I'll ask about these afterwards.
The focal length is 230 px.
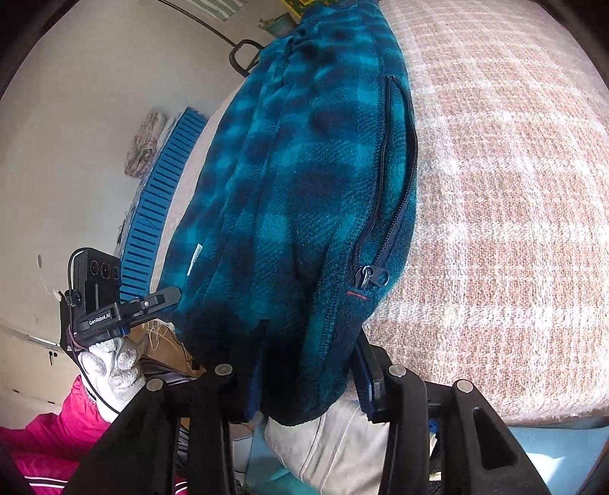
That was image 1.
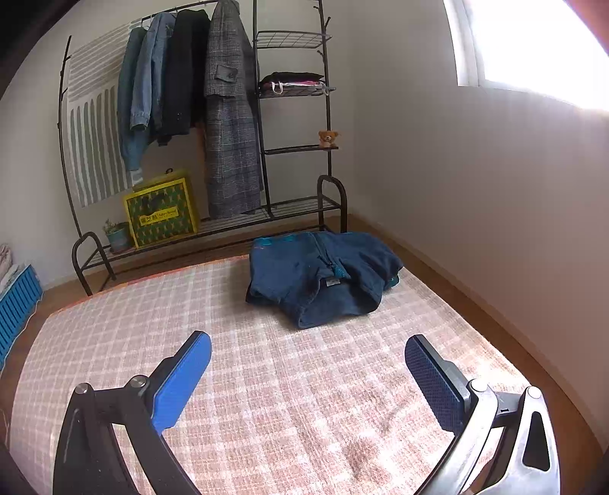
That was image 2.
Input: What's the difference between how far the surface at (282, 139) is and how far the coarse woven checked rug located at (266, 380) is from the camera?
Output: 99.2cm
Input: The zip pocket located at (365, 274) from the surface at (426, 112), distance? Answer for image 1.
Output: 12.3cm
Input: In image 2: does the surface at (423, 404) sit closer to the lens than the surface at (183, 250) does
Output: Yes
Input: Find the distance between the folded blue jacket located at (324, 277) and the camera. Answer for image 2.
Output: 41.6cm
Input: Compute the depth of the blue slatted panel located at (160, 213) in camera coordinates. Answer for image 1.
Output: 154.4cm
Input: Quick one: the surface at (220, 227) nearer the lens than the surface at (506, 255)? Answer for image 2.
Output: No
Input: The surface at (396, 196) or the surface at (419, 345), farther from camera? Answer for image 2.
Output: The surface at (396, 196)
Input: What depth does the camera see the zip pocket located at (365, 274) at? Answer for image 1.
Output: 10.2cm
